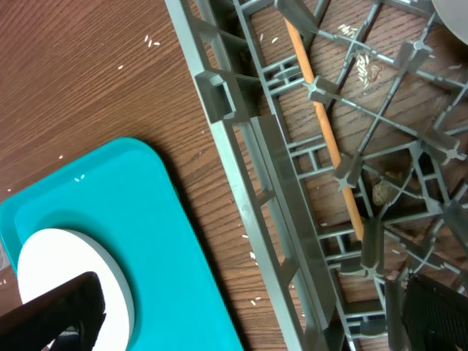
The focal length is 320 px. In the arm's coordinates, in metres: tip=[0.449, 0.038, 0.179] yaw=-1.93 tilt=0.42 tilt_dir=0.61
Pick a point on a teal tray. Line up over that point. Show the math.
Teal tray: pixel (117, 205)
Spot straight below the gripper: (330, 176)
Error right in the image ≈ -0.234 m
Error up in the image ≈ -0.051 m
Image right, in the arm's axes = (cos(yaw), sin(yaw)) = (cos(-1.93), sin(-1.93)) = (-0.352, -0.936)
Image up, in the arm's axes = (-sin(yaw), cos(yaw)) = (0.936, -0.352)
Move = error right × image right + error up × image up = -0.234 × (-0.352, -0.936) + (-0.051) × (0.936, -0.352) = (0.035, 0.237) m
Goal = tip + move = (0.449, 0.038) + (0.035, 0.237) = (0.484, 0.275) m
Length of the move = √(0.035² + 0.237²) = 0.240 m
Lined up to begin with (within 0.02 m)? 0.240 ≥ 0.02, so no
